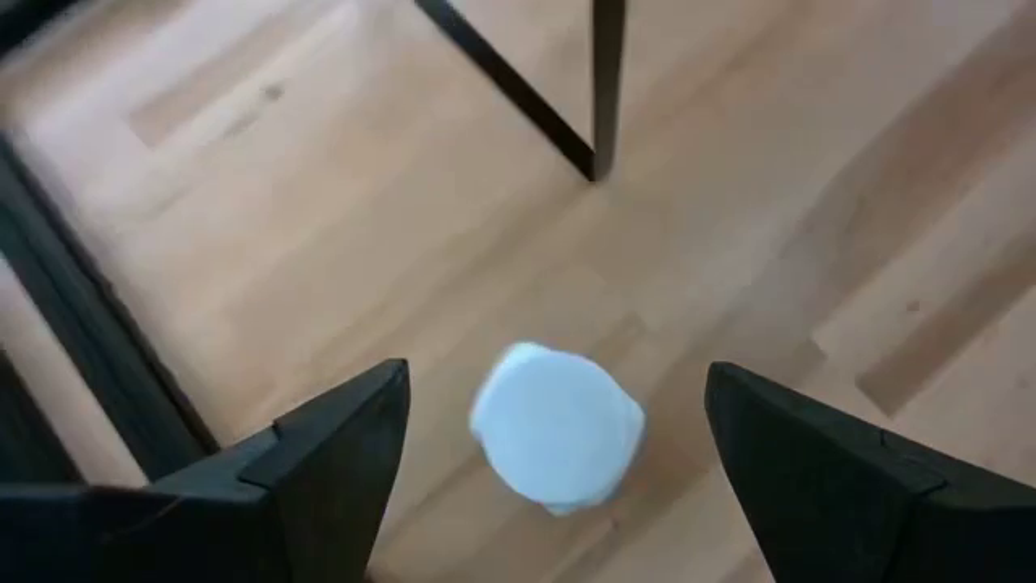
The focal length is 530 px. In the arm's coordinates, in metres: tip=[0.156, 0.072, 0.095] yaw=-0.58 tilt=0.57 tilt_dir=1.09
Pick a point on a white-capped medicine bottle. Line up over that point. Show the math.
White-capped medicine bottle: pixel (556, 425)
Going straight down, the gripper lands at: (566, 394)
Error right in the picture ~ -0.003 m
Error up in the picture ~ -0.008 m
Picture right, in the arm's axes = (cos(yaw), sin(yaw)) = (cos(-0.58), sin(-0.58)) = (0.836, -0.548)
Picture up, in the arm's axes = (-sin(yaw), cos(yaw)) = (0.548, 0.836)
Move = error right * picture right + error up * picture up = -0.003 * (0.836, -0.548) + (-0.008) * (0.548, 0.836) = (-0.007, -0.005) m
Goal = tip + move = (0.156, 0.072) + (-0.007, -0.005) = (0.149, 0.067) m
Length of the move = sqrt((-0.007)**2 + (-0.005)**2) = 0.009 m
Lined up already (within 0.02 m)? 0.009 < 0.02, so yes
